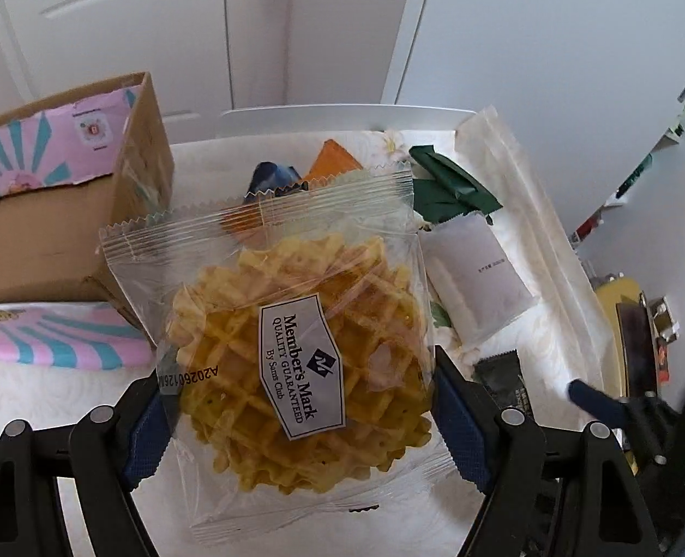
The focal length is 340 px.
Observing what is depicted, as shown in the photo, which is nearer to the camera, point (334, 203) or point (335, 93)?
point (334, 203)

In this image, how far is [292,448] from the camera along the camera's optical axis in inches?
3.55

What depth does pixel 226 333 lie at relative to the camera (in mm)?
94

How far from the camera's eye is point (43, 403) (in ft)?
0.503

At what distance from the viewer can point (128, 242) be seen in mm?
101

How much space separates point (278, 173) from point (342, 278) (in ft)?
0.512

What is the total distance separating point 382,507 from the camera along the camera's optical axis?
0.173m

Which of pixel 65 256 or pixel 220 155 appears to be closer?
pixel 65 256

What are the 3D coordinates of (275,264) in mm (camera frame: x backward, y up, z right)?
(-102, 4, -21)

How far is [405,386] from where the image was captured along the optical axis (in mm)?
98

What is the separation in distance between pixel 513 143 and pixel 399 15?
15.7cm

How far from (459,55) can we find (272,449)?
361mm

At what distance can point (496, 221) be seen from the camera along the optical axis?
29.0 centimetres

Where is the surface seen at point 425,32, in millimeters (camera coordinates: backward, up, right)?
(-245, 226, 84)

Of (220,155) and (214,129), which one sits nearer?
(220,155)

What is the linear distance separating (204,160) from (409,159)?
0.191m

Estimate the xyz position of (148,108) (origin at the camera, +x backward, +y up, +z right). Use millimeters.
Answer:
(-174, 112, -126)

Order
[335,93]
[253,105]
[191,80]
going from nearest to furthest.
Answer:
[335,93] < [191,80] < [253,105]

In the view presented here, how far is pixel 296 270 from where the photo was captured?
0.102m

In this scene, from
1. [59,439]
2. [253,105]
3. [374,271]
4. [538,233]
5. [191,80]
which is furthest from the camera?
[253,105]

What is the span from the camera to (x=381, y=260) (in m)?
0.109

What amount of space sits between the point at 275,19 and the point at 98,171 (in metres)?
0.901

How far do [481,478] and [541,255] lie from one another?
0.242m
